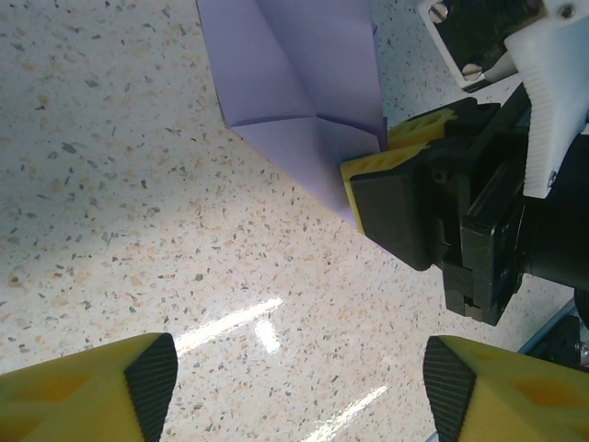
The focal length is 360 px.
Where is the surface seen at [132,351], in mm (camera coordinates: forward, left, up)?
(78, 36, -29)

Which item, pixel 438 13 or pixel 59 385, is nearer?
pixel 59 385

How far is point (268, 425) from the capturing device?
193 mm

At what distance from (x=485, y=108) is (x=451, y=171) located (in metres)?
0.052

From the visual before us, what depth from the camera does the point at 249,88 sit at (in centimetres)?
17.3

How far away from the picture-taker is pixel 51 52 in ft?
0.422

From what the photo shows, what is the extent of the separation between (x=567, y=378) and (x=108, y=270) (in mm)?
149

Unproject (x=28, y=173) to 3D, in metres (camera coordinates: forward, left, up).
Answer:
(0.128, 0.096, 0.017)

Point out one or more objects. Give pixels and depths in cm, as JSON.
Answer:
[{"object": "paper", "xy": [294, 83], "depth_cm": 18.7}]

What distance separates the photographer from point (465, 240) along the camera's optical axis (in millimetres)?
116

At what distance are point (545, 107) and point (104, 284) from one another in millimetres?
166

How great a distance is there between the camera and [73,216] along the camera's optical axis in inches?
5.36

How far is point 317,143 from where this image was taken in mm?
197

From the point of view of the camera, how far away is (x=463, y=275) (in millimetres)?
129

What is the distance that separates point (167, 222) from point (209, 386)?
82 mm

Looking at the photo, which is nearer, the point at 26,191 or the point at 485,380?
the point at 485,380

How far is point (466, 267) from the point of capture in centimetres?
12.5

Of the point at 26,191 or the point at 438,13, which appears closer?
the point at 438,13
